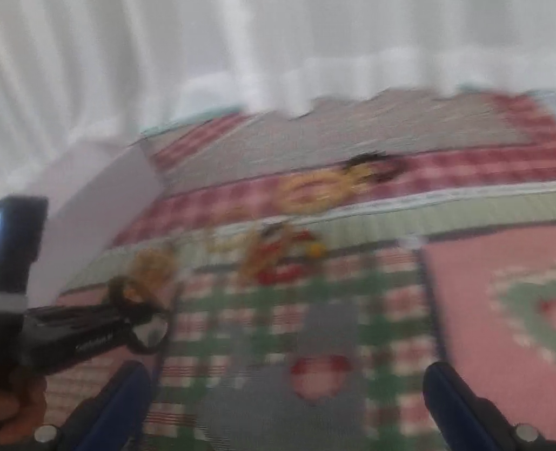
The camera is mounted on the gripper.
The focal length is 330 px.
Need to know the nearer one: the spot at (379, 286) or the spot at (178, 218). The spot at (379, 286)
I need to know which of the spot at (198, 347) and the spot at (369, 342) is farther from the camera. The spot at (198, 347)
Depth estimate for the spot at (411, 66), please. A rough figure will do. Approx. 0.57m
